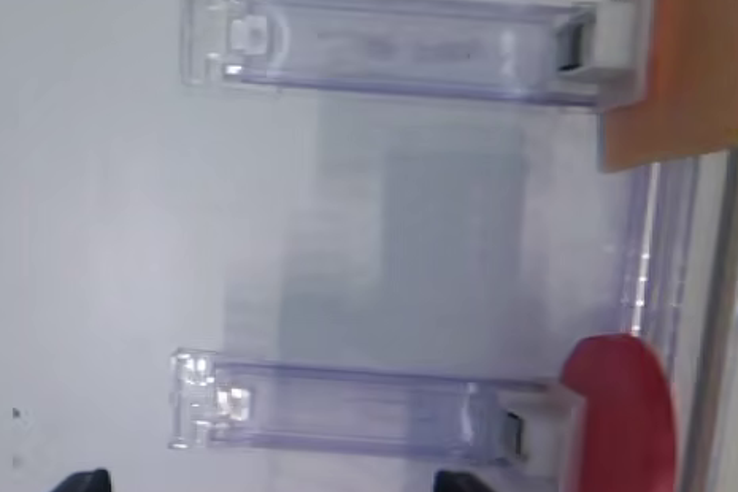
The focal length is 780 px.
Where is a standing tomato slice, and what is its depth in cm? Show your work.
Location: (616, 454)
Edge pixels: (572, 458), (676, 455)
Apparent size = sqrt((676 - 572)^2 + (458 - 455)^2) = 104 px
Real size ≈ 3.3 cm
Distance = focal length * real size / apparent size = 780 * 3.3 / 104 = 24.8 cm
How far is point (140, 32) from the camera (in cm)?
28.9
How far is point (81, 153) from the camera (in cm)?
29.6
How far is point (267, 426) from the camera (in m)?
0.309
